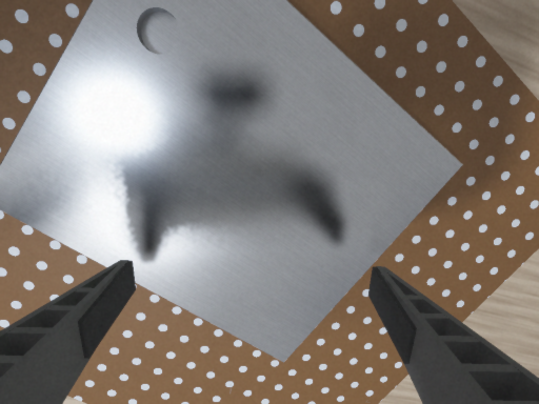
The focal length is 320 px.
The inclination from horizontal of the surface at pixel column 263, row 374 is 0 degrees.
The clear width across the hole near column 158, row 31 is 1.7 cm.
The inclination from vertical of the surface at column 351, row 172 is 90 degrees.
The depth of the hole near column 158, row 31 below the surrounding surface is 0.6 cm.
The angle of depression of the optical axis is 71 degrees.
